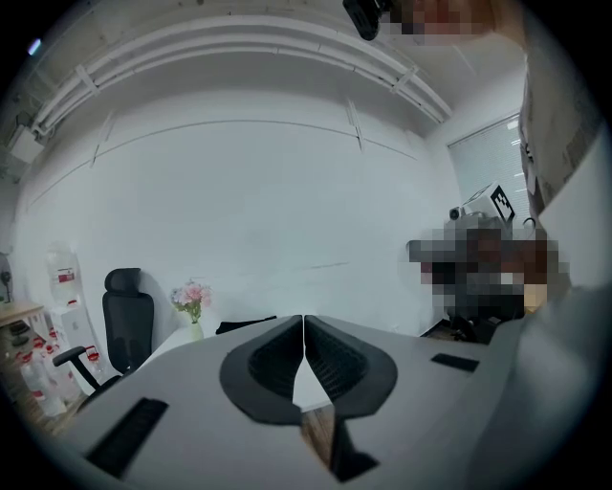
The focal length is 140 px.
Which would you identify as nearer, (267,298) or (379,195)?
(267,298)

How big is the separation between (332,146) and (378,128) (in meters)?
0.717

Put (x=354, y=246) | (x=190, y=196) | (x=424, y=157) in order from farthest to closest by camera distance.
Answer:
(x=424, y=157) → (x=354, y=246) → (x=190, y=196)

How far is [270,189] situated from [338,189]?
1.580ft

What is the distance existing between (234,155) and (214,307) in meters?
0.954

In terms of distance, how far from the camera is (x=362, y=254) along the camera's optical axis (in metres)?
1.016

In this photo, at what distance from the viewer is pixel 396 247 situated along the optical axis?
1117 millimetres

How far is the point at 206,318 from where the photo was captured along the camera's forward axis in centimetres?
72.0

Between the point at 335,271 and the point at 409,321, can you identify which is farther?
the point at 409,321

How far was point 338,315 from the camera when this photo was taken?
95.0 cm

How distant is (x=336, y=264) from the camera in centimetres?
95.4

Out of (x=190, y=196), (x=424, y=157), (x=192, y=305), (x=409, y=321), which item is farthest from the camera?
(x=424, y=157)

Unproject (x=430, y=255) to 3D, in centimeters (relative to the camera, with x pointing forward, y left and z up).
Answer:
(14.4, -15.6, -1.2)

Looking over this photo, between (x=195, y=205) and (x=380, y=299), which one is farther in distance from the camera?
(x=380, y=299)

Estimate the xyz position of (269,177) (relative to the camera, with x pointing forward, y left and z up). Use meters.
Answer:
(0.845, 0.220, 0.426)

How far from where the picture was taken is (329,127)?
0.980 metres

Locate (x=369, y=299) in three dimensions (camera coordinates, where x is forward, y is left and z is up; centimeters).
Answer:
(102.5, -50.9, -42.1)

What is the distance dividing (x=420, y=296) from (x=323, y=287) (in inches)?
44.95

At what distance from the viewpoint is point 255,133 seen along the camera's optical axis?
0.822m

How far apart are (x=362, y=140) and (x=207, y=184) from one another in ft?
4.224

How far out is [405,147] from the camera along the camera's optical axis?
4.102ft

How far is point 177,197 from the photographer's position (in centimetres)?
68.7

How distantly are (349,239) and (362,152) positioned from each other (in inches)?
30.68
